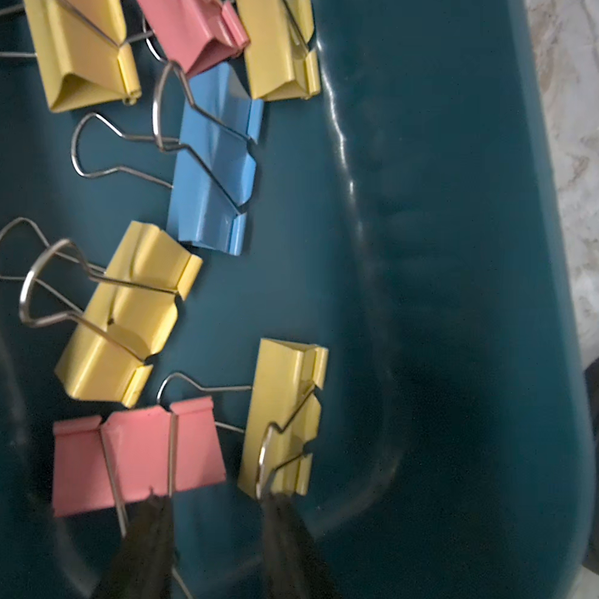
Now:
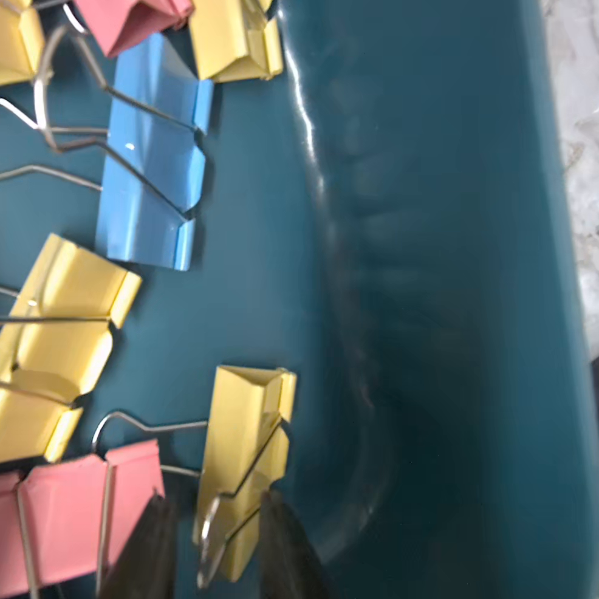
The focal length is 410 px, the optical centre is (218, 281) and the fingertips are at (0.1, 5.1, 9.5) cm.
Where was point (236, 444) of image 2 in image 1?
[277, 403]
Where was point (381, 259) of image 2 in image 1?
[402, 251]
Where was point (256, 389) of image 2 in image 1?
[296, 355]
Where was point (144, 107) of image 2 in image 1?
[214, 120]
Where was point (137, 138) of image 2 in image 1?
[208, 145]
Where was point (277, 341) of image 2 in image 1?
[312, 320]
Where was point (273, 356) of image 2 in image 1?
[308, 333]
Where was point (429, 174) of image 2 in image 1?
[443, 176]
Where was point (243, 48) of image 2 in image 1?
[291, 74]
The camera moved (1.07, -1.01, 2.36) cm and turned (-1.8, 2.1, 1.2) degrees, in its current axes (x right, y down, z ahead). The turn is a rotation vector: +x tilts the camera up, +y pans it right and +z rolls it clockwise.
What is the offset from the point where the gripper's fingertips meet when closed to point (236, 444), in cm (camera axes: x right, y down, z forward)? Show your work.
Same point in image 1: (277, 403)
Lens distortion: small
Without the rotation = (277, 403) rotated by (1.8, -2.1, -1.2) degrees = (264, 387)
Parallax in y = 387 − 444 = -57 px
Pixels from centre = 387 − 281 = 106 px
Depth = (focal length × move down − pixels from centre × move ahead) ÷ parallax = (410 × (-1.01) − 106 × 2.36) ÷ (-57) = (-414.1 − 250.16) ÷ (-57) = -664.26 ÷ (-57) = 11.7 cm
Right of the camera ≈ 0.5 cm
Down from the camera ≈ 4.3 cm
Offset = (right, down, depth) − fingertips = (0.5, 4.3, 11.7) − (0.1, 5.1, 9.5) = (0.4, -0.8, 2.2) cm
Would the fingertips close on that exact spot? no
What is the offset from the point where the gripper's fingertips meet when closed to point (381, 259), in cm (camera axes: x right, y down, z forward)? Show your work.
Same point in image 1: (402, 251)
Lens distortion: small
Without the rotation = (402, 251) rotated by (1.8, -2.1, -1.2) degrees = (384, 235)
Parallax in y = 235 − 259 = -24 px
Pixels from centre = 235 − 281 = -46 px
Depth = (focal length × move down − pixels from centre × move ahead) ÷ parallax = (410 × (-1.01) − (-46) × 2.36) ÷ (-24) = (-414.1 − (-108.56)) ÷ (-24) = -305.54 ÷ (-24) = 12.7 cm
Right of the camera = (x − centre x) × depth ÷ focal length = (381 − 218) × 12.7 ÷ 410 = 5.0 cm
Down from the camera = (y − centre y) × depth ÷ focal length = (259 − 281) × 12.7 ÷ 410 = -0.7 cm
Offset = (right, down, depth) − fingertips = (5.0, -0.7, 12.7) − (0.1, 5.1, 9.5) = (4.9, -5.8, 3.2) cm
Would the fingertips close on that exact spot? no
